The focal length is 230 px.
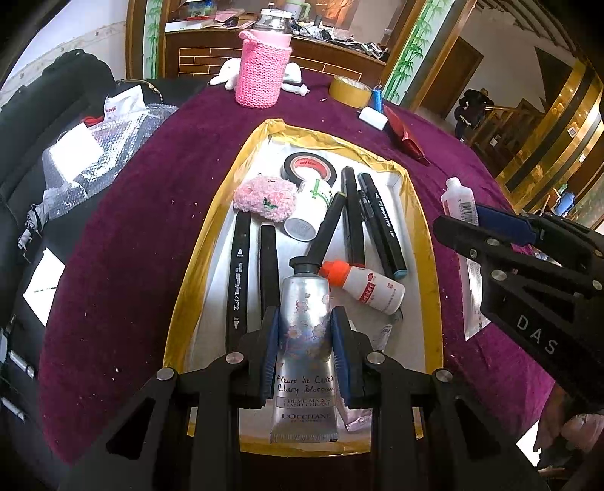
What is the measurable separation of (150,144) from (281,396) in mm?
315

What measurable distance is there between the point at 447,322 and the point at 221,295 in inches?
9.05

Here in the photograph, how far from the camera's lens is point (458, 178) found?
0.430 meters

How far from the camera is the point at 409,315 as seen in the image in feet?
0.630

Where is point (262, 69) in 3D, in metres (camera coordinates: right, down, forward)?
(-0.062, -0.287, 0.268)

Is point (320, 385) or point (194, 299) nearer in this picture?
point (320, 385)

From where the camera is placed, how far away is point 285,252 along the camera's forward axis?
7.82 inches

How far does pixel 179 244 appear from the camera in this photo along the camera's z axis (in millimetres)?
180

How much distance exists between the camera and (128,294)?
5.65 inches

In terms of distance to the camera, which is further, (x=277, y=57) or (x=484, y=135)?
(x=484, y=135)

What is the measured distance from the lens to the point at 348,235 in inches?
8.57

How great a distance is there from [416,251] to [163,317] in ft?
0.772

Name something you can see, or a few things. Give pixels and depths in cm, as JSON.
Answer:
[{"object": "dropper bottle", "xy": [364, 285], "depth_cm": 17.4}, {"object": "tray", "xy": [423, 227], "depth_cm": 21.2}]

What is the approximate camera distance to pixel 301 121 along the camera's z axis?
34.2 centimetres

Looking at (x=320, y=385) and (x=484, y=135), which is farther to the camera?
(x=484, y=135)

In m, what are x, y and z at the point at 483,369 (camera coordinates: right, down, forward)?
(0.217, 0.138, 0.192)

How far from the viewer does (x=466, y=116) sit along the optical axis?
6.764 feet

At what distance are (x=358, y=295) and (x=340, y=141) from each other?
0.178 m
